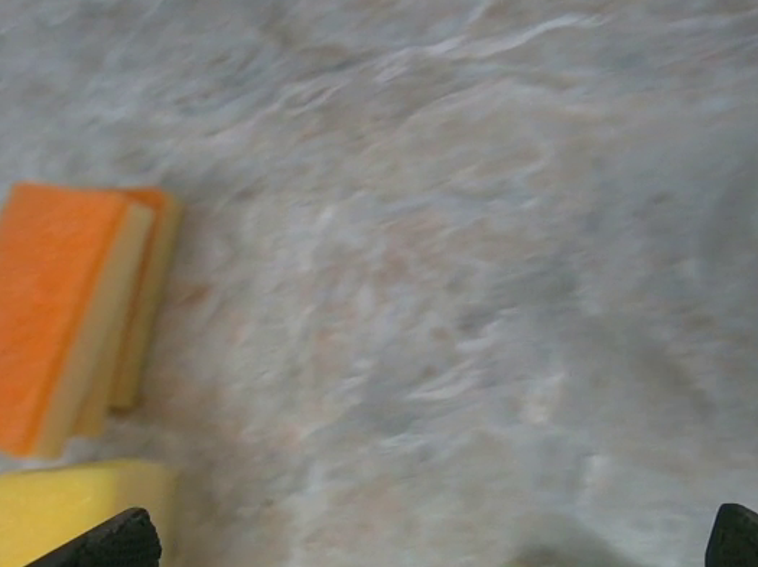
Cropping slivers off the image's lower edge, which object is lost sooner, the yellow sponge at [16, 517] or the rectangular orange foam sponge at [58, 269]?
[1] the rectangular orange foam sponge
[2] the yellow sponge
2
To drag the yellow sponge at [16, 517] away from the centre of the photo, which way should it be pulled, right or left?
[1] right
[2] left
2
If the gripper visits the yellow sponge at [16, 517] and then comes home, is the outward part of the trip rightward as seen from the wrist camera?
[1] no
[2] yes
1
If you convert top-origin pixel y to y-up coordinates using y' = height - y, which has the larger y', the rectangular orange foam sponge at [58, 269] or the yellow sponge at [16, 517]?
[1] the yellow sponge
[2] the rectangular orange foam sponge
2
